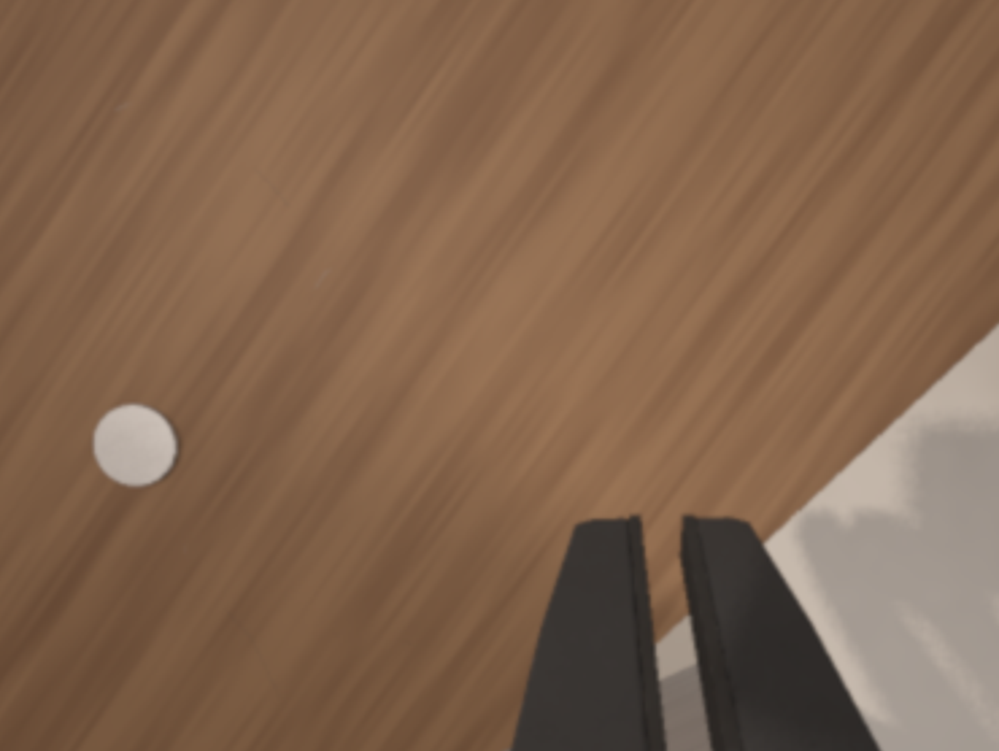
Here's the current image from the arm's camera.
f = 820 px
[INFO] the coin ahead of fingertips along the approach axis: 4 inches.
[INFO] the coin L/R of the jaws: Left.
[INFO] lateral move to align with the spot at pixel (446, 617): Left by 2 inches.
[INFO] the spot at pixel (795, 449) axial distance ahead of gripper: 4 inches.
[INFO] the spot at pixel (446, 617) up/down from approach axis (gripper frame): Down by 4 inches.
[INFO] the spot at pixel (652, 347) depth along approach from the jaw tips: 4 inches.
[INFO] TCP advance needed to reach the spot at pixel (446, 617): 3 inches.
